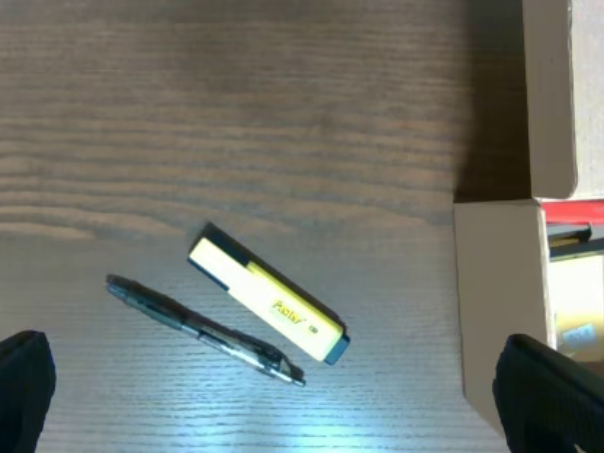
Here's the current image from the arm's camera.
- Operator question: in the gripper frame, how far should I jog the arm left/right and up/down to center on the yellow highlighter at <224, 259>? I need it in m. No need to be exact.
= 0.03 to the left, 0.10 down
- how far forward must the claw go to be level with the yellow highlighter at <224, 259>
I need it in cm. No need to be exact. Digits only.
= 18
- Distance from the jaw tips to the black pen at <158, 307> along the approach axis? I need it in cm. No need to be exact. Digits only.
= 17
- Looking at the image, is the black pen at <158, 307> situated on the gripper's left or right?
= left
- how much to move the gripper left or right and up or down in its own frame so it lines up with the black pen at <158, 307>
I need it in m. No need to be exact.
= 0.07 to the left, 0.13 down
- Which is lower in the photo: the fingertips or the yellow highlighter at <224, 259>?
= the fingertips
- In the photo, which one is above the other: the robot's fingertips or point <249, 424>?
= the robot's fingertips
